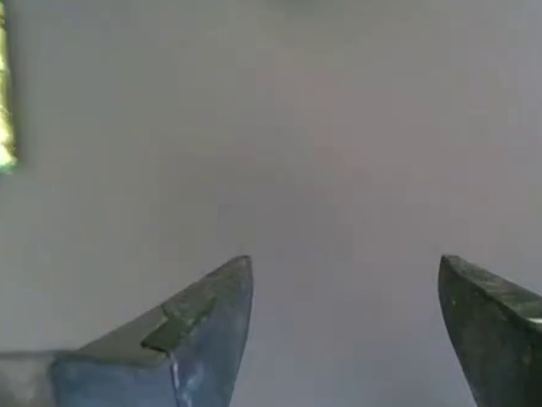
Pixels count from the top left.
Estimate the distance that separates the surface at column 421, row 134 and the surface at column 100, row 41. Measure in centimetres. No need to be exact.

18 centimeters

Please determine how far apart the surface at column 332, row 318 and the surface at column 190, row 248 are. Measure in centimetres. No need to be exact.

9 centimeters

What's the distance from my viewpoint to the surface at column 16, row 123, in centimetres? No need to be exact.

21 centimeters

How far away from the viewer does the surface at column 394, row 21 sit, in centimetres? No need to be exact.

21 centimeters

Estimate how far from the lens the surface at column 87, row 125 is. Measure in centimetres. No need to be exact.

21 centimeters

